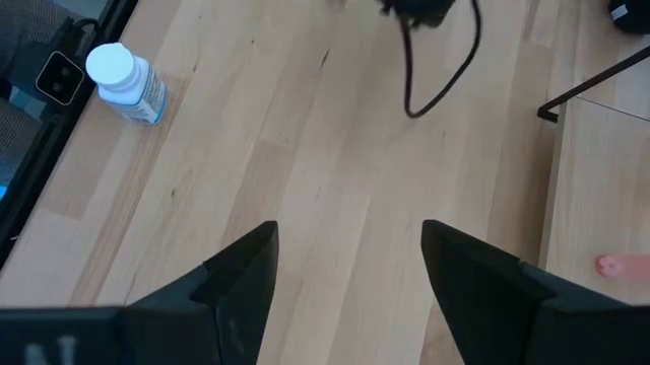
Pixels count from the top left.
Q1. Which side of centre, left or right, is the only one the white cap at <112, 69> is present in?
(a) right
(b) left
A1. b

Q2. Where should a highlight box go to cover the white cap at <112, 69>, right or left?
(a) right
(b) left
A2. b

